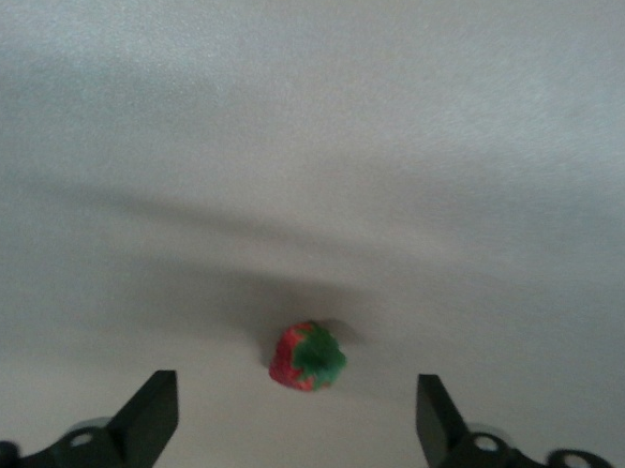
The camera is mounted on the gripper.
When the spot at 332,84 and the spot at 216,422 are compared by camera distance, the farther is the spot at 216,422.
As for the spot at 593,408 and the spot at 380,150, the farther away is the spot at 593,408.
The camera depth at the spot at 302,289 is 19.3 cm.
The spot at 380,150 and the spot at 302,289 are 7.2 cm apart.
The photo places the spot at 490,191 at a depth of 17.8 cm.
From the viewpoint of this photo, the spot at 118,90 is 17.3 cm away.
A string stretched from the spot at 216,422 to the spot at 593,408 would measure 19.4 cm.
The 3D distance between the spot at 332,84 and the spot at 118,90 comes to 8.8 cm.
